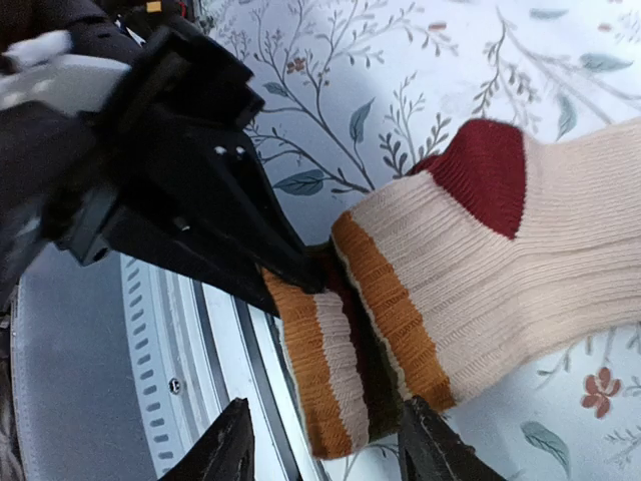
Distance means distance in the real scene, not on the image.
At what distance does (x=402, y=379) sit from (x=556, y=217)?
8.2 centimetres

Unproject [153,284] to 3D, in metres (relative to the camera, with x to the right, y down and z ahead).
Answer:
(-0.117, 0.032, 0.216)

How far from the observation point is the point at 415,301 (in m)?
0.110

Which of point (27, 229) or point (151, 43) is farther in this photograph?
point (151, 43)

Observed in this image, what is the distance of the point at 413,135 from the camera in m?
0.156

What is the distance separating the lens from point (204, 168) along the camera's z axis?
0.331 feet

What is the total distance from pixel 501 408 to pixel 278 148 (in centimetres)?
17.3

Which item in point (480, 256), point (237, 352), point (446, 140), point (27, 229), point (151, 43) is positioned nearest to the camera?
point (27, 229)

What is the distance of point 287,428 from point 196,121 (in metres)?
0.139

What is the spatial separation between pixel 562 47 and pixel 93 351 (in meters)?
0.394

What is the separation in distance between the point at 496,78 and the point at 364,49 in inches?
3.30

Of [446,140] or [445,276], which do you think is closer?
[445,276]

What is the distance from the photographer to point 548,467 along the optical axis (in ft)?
0.293

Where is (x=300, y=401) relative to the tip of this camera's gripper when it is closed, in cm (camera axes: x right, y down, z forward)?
(-0.9, 0.4, 1.5)

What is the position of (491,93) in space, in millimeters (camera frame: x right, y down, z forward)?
(82, -70, 141)

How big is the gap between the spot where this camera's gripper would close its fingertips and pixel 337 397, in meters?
0.011

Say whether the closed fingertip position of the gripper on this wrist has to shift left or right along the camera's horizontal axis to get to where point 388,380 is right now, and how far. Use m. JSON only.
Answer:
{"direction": "right", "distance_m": 0.023}

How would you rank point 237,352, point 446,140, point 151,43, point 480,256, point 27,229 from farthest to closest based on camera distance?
point 237,352 > point 446,140 > point 480,256 > point 151,43 > point 27,229

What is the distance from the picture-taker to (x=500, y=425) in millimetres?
104

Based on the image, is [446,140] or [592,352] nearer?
[592,352]

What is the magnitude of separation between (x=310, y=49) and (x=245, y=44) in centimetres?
7.8

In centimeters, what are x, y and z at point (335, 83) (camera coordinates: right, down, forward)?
(0.8, -9.2, 18.9)

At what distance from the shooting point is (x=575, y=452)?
8.6 centimetres

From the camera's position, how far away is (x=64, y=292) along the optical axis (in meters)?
0.300

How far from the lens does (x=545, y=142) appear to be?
124 mm

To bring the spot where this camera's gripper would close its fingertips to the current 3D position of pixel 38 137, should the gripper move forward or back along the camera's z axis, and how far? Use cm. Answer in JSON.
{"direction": "back", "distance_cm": 4.8}

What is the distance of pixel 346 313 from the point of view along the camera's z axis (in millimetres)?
122
